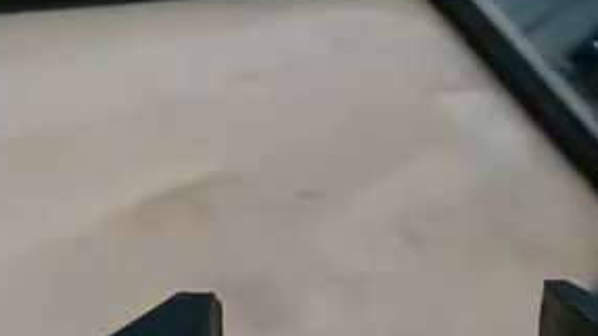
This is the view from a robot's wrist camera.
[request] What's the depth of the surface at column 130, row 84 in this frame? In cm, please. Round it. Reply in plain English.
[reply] Looks like 34 centimeters.
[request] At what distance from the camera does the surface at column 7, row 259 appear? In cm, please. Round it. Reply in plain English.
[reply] 24 centimeters.
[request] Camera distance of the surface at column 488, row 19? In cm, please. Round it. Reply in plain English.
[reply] The surface at column 488, row 19 sits about 73 centimeters away.
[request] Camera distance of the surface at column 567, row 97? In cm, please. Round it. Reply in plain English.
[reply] Depth: 74 centimeters.
